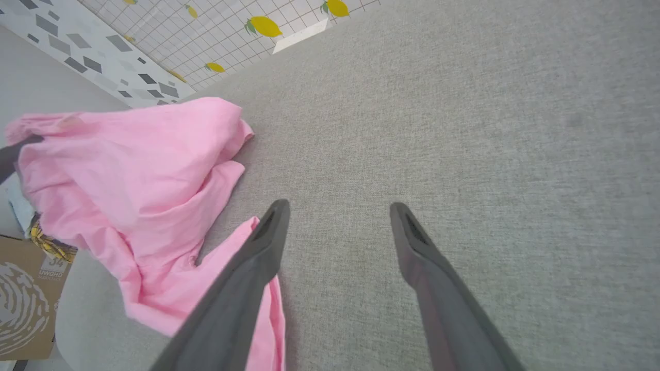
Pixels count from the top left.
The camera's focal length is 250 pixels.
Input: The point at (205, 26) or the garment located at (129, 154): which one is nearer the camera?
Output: garment located at (129, 154)
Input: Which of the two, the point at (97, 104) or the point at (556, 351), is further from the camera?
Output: point at (97, 104)
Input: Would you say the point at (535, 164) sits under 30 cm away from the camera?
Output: yes
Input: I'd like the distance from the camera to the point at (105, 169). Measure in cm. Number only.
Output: 21.8
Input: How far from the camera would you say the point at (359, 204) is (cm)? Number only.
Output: 17.6
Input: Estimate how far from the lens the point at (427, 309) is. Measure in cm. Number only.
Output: 7.0
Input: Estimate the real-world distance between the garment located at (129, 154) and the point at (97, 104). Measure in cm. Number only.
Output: 156.3
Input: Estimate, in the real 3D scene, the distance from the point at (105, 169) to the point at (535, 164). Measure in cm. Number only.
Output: 31.7
